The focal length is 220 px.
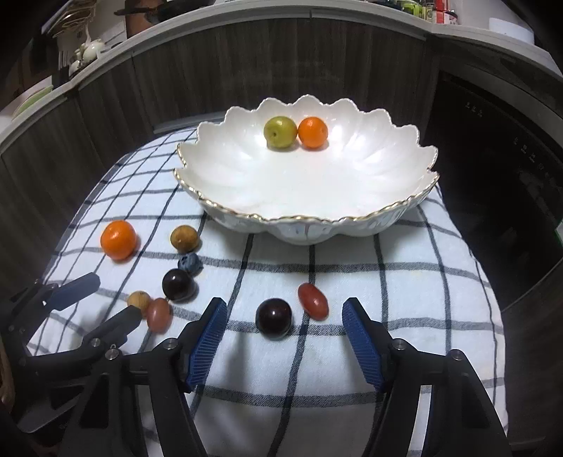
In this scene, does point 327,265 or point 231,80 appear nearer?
point 327,265

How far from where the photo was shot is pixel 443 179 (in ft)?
1.657

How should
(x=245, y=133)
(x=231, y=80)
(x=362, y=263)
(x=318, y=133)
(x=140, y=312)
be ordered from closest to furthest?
(x=140, y=312) < (x=362, y=263) < (x=318, y=133) < (x=245, y=133) < (x=231, y=80)

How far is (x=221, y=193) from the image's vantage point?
0.222 meters

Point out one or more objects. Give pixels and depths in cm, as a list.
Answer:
- dark round fruit (273,318): 13.2 cm
- green fruit (280,133): 26.7 cm
- small orange (312,132): 26.6 cm
- checked cloth (405,299): 14.9 cm
- scalloped white bowl (218,169): 24.6 cm
- red oval grape (312,301): 14.5 cm

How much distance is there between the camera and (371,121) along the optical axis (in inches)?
10.23

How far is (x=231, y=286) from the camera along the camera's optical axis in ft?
0.560

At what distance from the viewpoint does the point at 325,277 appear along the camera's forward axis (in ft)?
0.561

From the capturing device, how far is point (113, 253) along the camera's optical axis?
174mm

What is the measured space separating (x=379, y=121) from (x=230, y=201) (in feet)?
0.761

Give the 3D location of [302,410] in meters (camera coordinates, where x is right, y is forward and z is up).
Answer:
(0.011, 0.107, -0.106)

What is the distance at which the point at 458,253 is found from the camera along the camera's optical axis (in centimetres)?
16.7

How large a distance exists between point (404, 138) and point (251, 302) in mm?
255

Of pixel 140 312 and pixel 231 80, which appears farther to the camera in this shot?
pixel 231 80

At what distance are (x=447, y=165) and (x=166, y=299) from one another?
709mm

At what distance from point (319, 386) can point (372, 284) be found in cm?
8.9

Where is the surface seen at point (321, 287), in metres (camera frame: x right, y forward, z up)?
(0.029, 0.166, -0.035)

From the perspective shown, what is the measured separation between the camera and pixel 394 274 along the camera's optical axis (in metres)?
0.165
